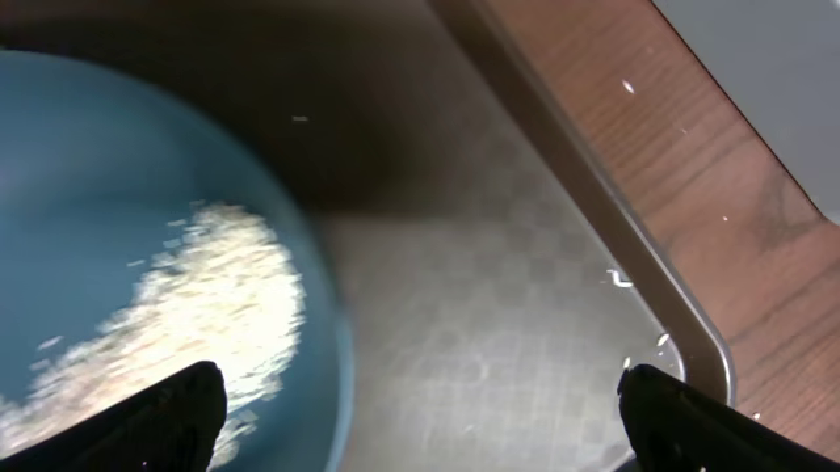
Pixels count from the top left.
The gripper is lined up with the light-blue bowl at <114, 156> once it moves 13 cm to the left and 2 cm up.
To be level with the light-blue bowl at <114, 156>, the gripper must still advance 10 cm.
